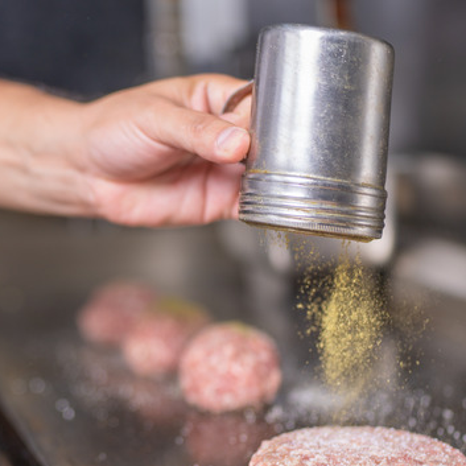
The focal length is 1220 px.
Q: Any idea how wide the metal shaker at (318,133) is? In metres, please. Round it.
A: 0.06 m
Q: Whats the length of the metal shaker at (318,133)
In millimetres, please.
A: 92 mm
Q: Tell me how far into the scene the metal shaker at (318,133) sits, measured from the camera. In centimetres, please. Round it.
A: 54 cm
